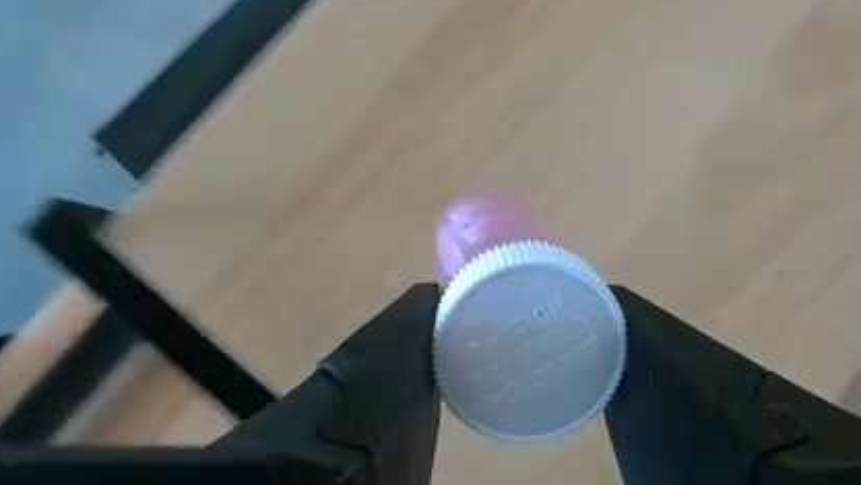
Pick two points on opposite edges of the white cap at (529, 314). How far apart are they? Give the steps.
True size ≈ 2.7 cm
Edges: (529, 242), (529, 440)
Size in pixels = 440 − 242 = 198 px
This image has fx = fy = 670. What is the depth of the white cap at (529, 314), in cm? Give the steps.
Depth = focal length × true size ÷ size in pixels = 670 × 2.7 ÷ 198 = 9.1 cm
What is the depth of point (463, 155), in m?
0.19
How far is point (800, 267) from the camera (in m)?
0.20
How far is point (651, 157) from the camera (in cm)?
19.8
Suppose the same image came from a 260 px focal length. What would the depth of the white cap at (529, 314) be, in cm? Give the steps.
Depth = focal length × true size ÷ size in pixels = 260 × 2.7 ÷ 198 = 3.5 cm
